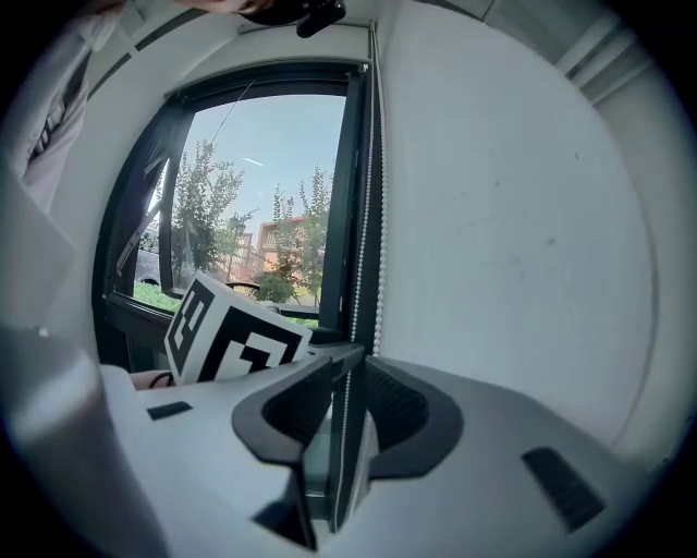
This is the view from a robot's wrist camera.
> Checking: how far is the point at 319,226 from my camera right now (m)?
0.459 m
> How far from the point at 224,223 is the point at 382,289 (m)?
0.535 m
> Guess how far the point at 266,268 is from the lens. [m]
0.473 m
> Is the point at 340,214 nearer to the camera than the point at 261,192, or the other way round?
The point at 340,214
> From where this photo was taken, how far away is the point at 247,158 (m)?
0.415 m
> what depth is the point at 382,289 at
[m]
0.219 m
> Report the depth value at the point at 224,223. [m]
0.446 m
